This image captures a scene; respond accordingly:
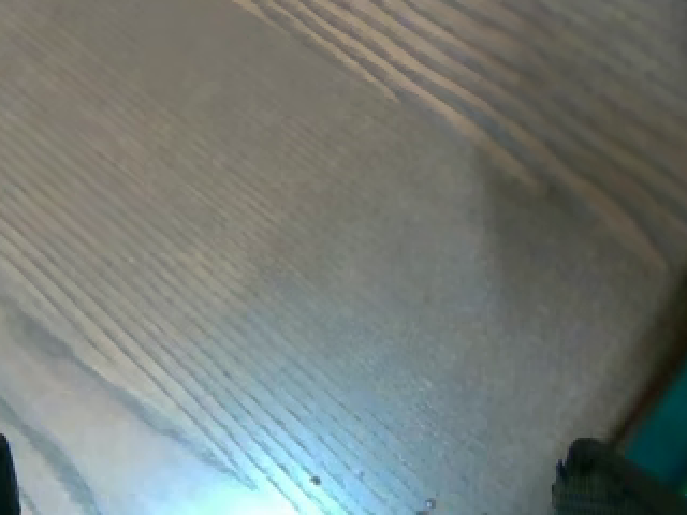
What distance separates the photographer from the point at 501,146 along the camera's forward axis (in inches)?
12.58

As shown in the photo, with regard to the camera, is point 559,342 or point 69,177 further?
point 69,177

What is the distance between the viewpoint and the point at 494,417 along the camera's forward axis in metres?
0.303

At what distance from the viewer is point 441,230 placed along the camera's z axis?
0.318 meters

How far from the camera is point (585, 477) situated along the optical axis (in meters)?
0.092

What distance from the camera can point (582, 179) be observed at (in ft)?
1.025

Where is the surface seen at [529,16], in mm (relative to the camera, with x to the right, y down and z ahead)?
(86, -113, 327)

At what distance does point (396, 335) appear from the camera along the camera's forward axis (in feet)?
1.029

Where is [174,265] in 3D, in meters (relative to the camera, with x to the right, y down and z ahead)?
(-0.082, 0.004, 0.334)

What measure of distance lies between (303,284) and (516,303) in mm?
94

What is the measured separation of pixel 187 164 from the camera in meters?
0.341

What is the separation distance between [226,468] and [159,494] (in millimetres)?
34

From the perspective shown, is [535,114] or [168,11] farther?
[168,11]

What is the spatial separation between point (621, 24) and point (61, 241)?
0.942 feet

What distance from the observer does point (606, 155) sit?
312 mm

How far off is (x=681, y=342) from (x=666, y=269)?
3.0 centimetres

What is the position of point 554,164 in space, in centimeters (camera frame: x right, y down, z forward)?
(9.3, -4.2, 31.5)

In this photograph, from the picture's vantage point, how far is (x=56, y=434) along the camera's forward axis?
0.330m

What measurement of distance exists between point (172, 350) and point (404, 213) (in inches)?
4.98

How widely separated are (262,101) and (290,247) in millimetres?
75

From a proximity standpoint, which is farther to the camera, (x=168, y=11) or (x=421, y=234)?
(x=168, y=11)
